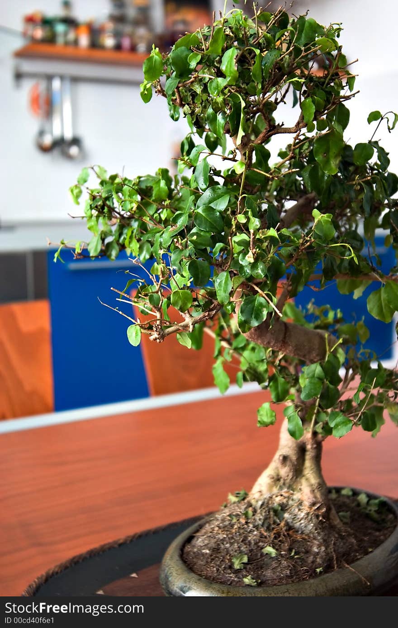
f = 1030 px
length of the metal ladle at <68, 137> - 1.1 feet
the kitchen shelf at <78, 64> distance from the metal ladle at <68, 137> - 0.9 feet
